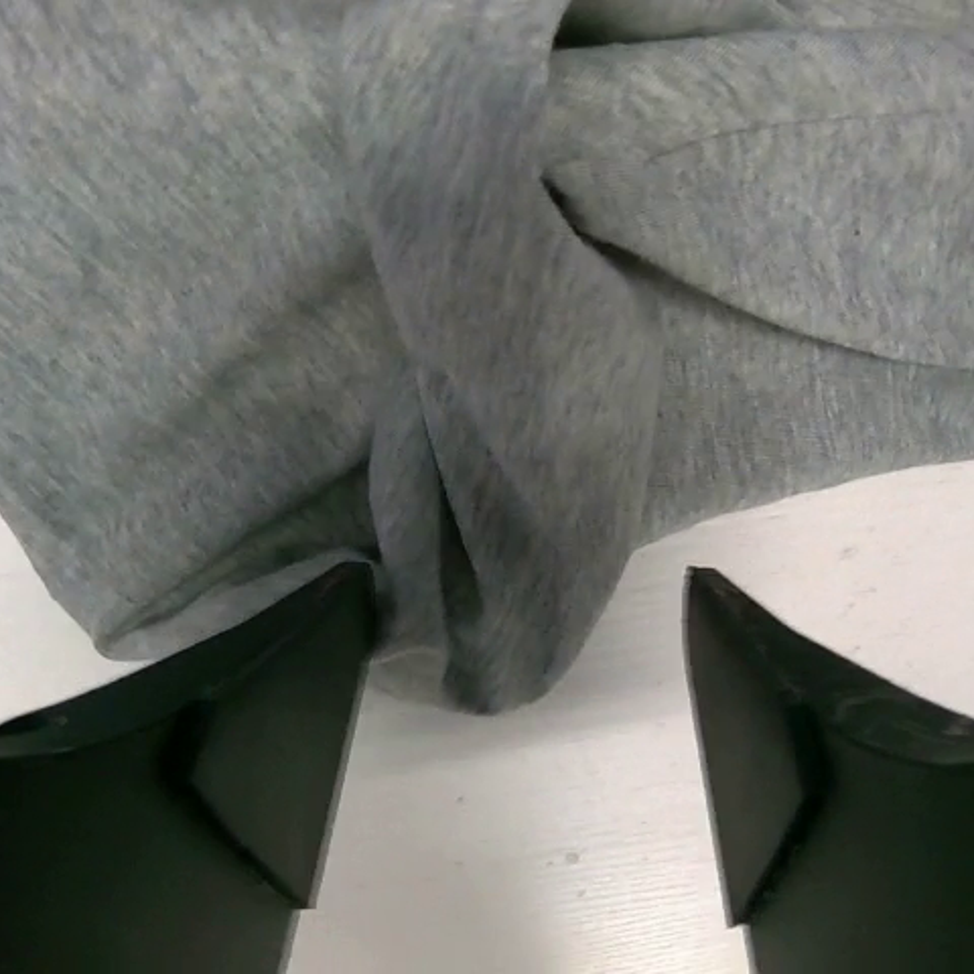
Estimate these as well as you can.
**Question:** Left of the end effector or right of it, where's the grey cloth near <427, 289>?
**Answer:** Left, as far as I can tell.

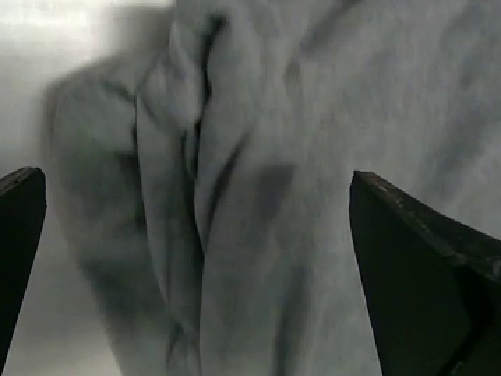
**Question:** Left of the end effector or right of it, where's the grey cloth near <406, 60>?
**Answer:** Right, as far as I can tell.

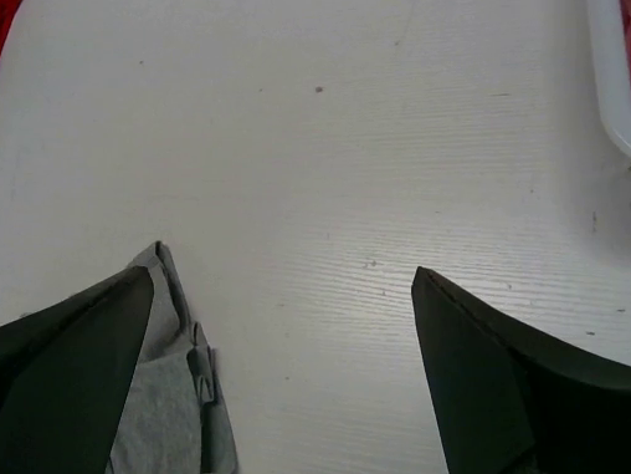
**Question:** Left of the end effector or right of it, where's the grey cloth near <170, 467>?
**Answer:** Left, as far as I can tell.

